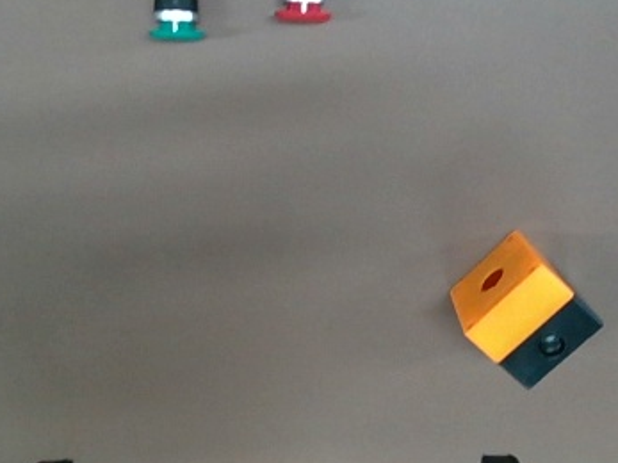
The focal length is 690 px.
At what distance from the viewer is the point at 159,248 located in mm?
541

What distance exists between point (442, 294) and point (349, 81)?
7.20 inches

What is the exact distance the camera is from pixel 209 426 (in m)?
0.593

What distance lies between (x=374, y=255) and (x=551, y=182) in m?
0.144

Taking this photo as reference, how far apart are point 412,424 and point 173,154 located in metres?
0.299

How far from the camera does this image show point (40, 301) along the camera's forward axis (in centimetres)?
56.1

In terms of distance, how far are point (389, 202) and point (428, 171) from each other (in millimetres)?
37

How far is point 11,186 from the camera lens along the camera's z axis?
53.0 cm

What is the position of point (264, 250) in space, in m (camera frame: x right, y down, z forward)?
(-0.034, 0.014, 0.539)

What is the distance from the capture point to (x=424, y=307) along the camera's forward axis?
54.9 cm

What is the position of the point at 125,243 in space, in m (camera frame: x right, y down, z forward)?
(-0.143, 0.009, 0.541)

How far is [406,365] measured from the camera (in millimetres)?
567

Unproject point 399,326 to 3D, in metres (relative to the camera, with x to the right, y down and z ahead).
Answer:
(0.073, 0.077, 0.556)

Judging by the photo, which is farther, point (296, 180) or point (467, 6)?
point (296, 180)

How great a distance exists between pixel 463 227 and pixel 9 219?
0.351 meters

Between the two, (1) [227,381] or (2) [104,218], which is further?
(1) [227,381]

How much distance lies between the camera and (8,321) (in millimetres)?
568

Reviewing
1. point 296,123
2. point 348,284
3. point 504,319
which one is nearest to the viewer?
point 504,319

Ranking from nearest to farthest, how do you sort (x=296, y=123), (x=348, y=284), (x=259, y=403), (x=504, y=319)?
(x=504, y=319) < (x=296, y=123) < (x=348, y=284) < (x=259, y=403)

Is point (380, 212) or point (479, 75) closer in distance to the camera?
point (479, 75)

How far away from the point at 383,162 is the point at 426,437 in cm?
24.3

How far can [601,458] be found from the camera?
589 mm

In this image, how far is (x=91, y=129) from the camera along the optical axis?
513mm
